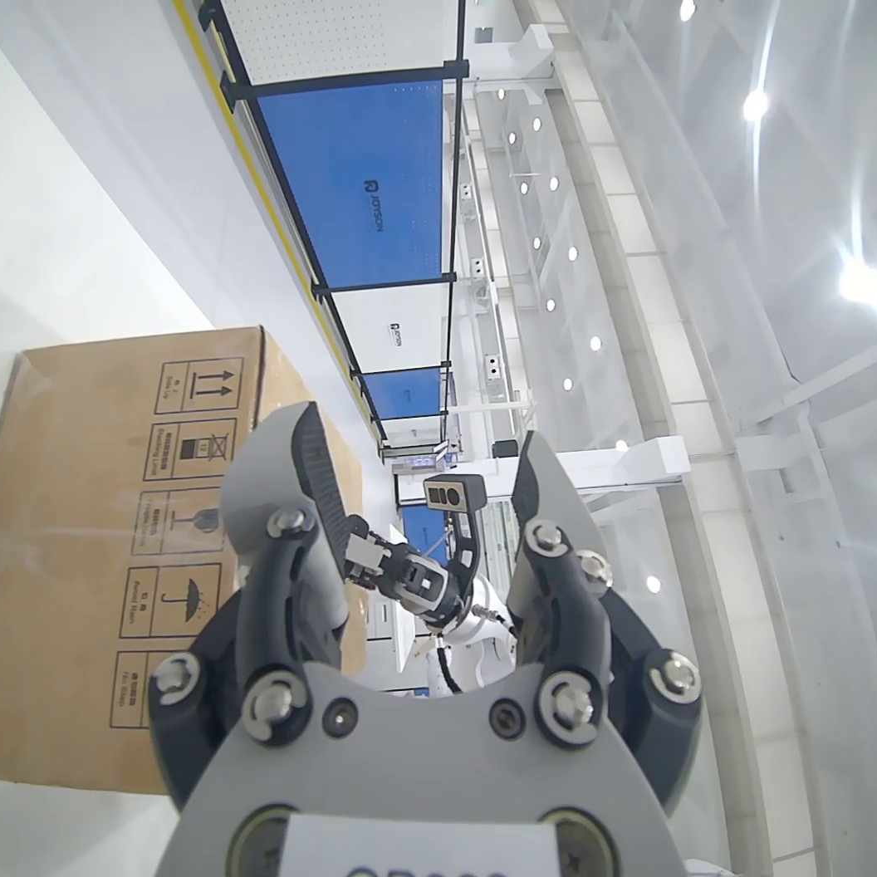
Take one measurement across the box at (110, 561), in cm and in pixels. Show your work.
Actual size ≈ 22.7 cm
Opposite edges: (47, 784), (175, 334)
Size in the image = √((175 − 47)² + (784 − 334)²) = 468 px
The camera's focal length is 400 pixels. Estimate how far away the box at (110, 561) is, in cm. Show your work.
Depth = focal length × actual size / size in the image = 400 × 22.7 / 468 = 19.4 cm
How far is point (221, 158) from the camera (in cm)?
176.9
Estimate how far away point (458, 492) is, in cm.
40.4
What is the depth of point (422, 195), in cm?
245.9
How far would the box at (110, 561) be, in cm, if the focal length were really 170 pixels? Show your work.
Depth = focal length × actual size / size in the image = 170 × 22.7 / 468 = 8.2 cm
